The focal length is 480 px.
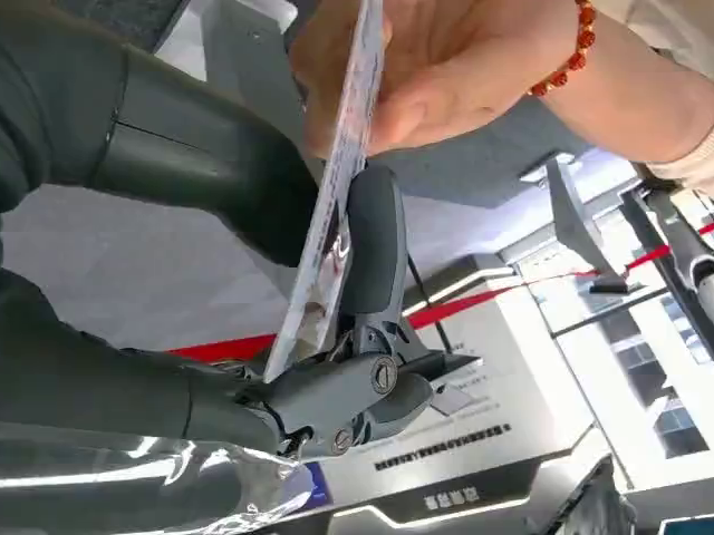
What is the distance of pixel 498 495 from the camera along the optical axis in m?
4.59

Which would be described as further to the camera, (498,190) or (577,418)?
(577,418)

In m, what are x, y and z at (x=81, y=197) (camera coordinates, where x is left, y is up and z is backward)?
(0.975, 0.247, -1.660)

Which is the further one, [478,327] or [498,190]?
[478,327]

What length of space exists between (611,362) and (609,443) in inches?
30.00

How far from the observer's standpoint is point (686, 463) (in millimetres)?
4271

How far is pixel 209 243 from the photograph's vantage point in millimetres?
2414

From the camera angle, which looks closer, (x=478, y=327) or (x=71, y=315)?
(x=71, y=315)

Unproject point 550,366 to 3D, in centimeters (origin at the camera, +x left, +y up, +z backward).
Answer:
(-184.2, -94.5, -468.6)

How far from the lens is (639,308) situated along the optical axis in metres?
4.49

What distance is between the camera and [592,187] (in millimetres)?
4317

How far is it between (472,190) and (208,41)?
2.32 m

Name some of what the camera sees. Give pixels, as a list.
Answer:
- card [336,190]

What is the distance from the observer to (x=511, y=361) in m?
4.57

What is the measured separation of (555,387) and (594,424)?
22.13 inches

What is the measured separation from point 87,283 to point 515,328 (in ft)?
12.21

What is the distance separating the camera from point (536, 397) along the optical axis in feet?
14.58

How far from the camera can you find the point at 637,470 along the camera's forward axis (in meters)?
4.47
